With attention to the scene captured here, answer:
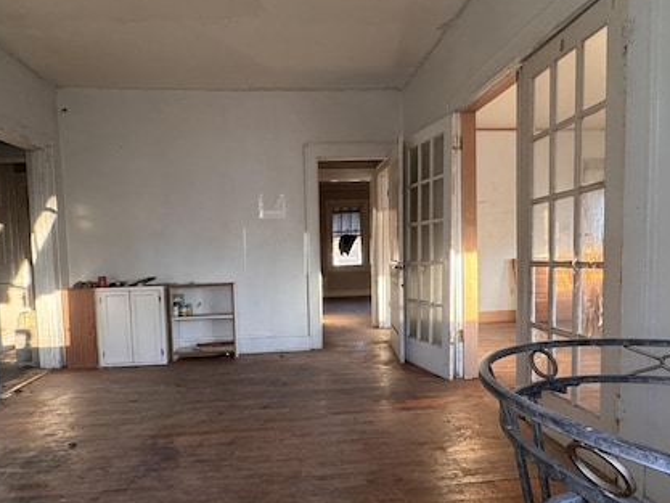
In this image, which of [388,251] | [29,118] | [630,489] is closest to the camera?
[630,489]

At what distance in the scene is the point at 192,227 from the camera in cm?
477

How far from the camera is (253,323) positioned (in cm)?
483

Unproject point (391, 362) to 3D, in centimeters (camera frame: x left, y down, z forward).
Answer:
(-53, 108, 432)

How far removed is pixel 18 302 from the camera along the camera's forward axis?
4665 millimetres

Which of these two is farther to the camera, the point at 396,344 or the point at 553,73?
the point at 396,344

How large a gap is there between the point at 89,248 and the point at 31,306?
0.82 m

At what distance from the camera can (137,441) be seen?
8.19ft

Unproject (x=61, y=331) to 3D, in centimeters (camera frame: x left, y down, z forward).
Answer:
(270, 80, 430)

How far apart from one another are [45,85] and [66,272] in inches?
71.4

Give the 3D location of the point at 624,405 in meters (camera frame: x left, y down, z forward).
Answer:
(-1.19, 0.65, 1.89)

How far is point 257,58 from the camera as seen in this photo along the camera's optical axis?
13.4 feet

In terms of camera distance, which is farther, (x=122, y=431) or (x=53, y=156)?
(x=53, y=156)

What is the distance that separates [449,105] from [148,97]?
9.93 feet

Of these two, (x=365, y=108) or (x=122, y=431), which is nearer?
(x=122, y=431)

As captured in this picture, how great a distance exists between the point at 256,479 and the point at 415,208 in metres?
2.93

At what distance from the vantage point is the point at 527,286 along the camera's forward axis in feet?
8.76

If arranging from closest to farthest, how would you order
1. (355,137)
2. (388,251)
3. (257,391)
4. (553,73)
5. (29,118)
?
(553,73) → (257,391) → (29,118) → (355,137) → (388,251)

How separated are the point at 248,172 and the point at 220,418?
9.10 ft

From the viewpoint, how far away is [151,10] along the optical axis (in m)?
3.25

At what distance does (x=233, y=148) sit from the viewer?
4.82 m

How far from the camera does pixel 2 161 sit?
15.6 ft

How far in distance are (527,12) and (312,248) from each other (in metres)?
2.91
